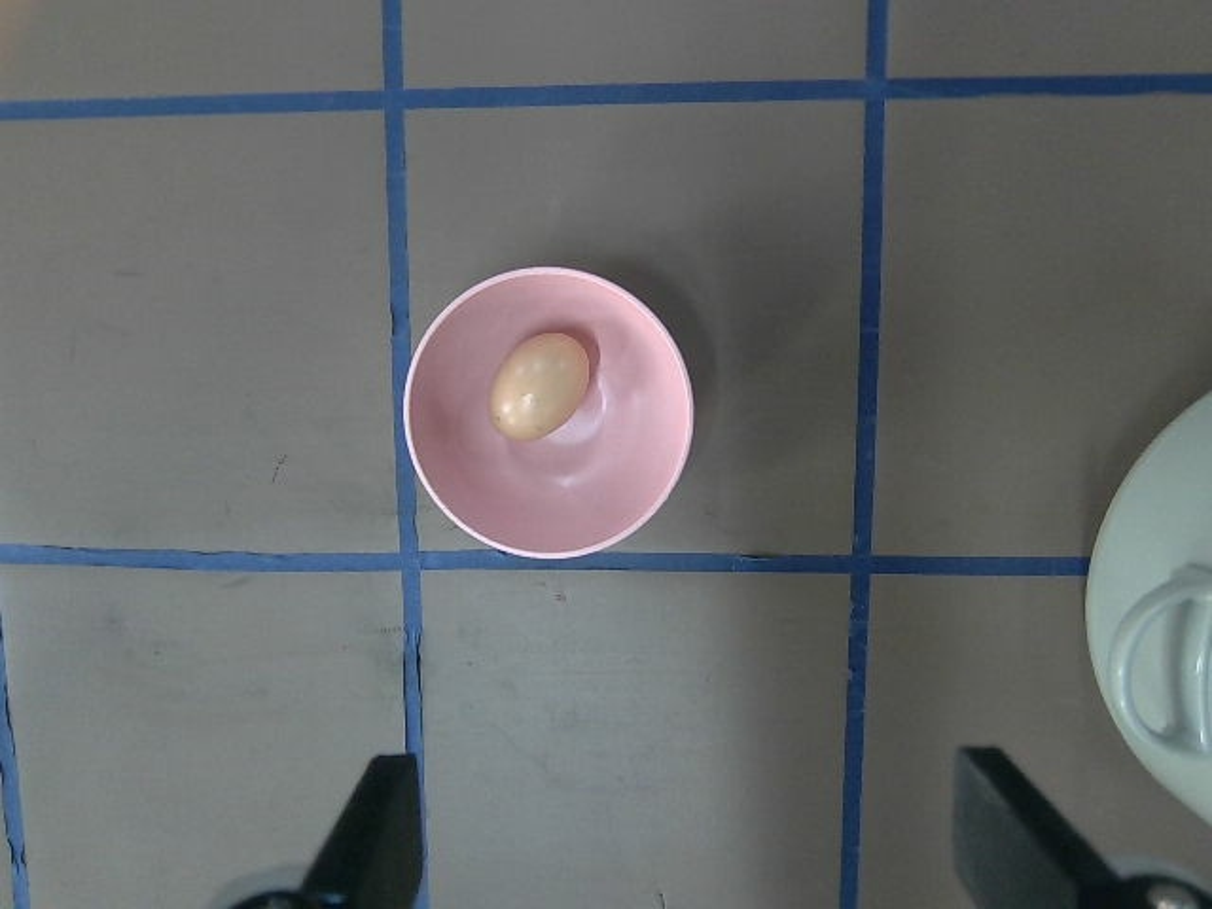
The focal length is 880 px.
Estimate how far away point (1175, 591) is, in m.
0.33
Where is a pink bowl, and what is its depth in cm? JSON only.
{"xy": [606, 485], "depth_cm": 44.3}
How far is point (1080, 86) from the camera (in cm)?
42.0
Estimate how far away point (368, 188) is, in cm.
44.8
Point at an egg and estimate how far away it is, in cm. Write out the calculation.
Position in the image: (540, 385)
Edges: (497, 428), (580, 345)
Span in pixels = √((580 - 497)² + (428 - 345)²) = 117 px
Actual span ≈ 5.8 cm
Depth = focal length · actual span / span in pixels = 880 · 5.8 / 117 = 43.6 cm
